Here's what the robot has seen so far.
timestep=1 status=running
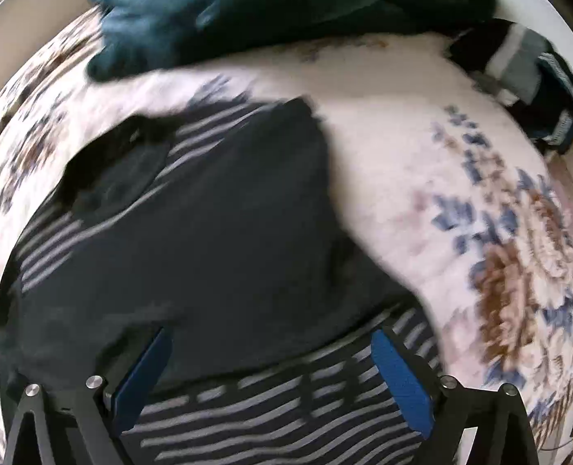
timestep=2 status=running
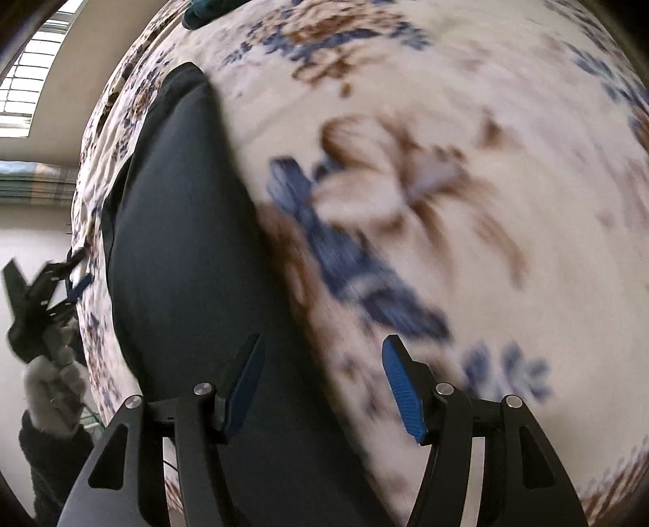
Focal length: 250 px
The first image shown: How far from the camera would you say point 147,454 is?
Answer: 16.6 centimetres
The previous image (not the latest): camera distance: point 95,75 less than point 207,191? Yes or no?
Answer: no
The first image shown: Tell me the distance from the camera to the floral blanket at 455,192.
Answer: 25.9 centimetres
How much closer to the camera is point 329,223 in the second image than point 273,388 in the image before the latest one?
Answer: 3.0 centimetres
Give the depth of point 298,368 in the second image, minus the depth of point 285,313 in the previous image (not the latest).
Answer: -4.1 centimetres
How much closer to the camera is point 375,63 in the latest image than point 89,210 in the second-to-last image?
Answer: 11.3 centimetres
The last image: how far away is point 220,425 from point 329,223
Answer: 13.7 centimetres
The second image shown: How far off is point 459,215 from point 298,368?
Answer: 14.6 centimetres
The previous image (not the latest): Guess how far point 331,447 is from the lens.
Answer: 17.3 centimetres
